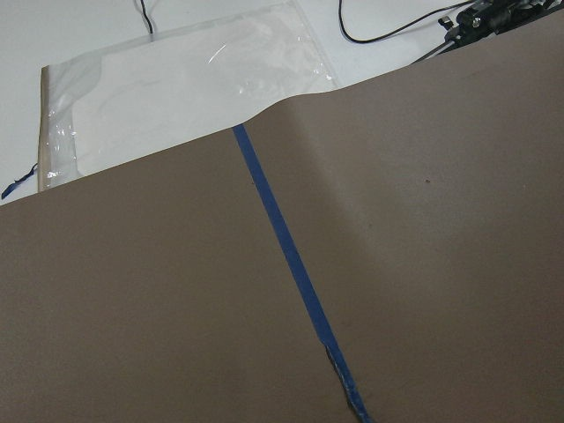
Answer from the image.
- measured depth of the spot at pixel (493, 219): 30.3 cm
- estimated 3D distance, the spot at pixel (265, 55) to the spot at pixel (493, 219): 37.7 cm
- camera range to the spot at pixel (543, 166): 32.0 cm
- the spot at pixel (265, 55) camera distance: 55.2 cm
- the spot at pixel (61, 300) camera range: 30.2 cm
- closer one (the spot at pixel (79, 352), the spot at pixel (3, 88)): The spot at pixel (79, 352)
- camera range to the spot at pixel (216, 182): 33.8 cm
